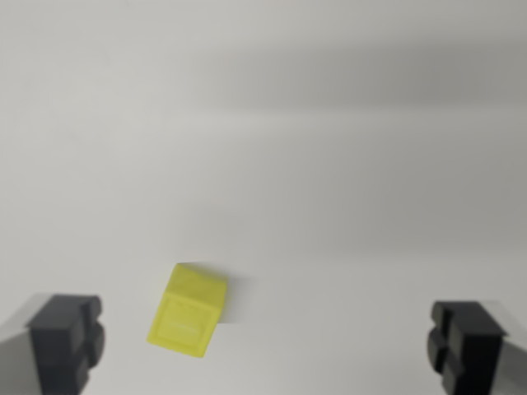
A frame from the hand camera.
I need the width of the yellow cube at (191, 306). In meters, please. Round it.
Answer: 0.05 meters
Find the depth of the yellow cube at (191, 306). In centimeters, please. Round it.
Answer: 37 centimeters
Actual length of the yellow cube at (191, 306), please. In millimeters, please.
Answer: 79 millimeters
